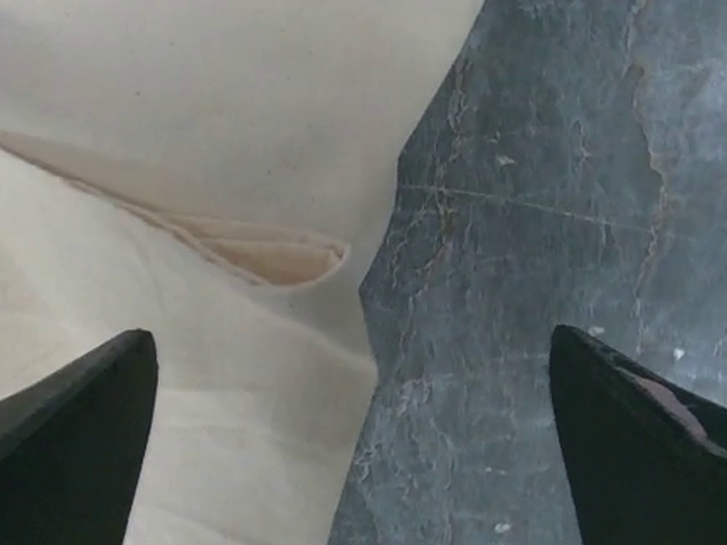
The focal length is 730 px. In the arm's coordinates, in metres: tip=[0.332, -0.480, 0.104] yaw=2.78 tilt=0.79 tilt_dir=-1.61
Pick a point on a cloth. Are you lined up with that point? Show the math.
Cloth: pixel (37, 78)
Going straight down, the gripper lands at: (433, 276)
Error right in the picture ≈ -0.122 m
Error up in the picture ≈ 0.063 m
Picture right, in the arm's axes = (cos(yaw), sin(yaw)) = (cos(2.78), sin(2.78)) = (-0.935, 0.354)
Picture up, in the arm's axes = (-sin(yaw), cos(yaw)) = (-0.354, -0.935)
Move = error right × picture right + error up × picture up = -0.122 × (-0.935, 0.354) + 0.063 × (-0.354, -0.935) = (0.092, -0.102) m
Goal = tip + move = (0.332, -0.480) + (0.092, -0.102) = (0.424, -0.582) m
Length of the move = √(0.092² + (-0.102)²) = 0.137 m
Lined up (within 0.02 m)? 0.137 ≥ 0.02, so no
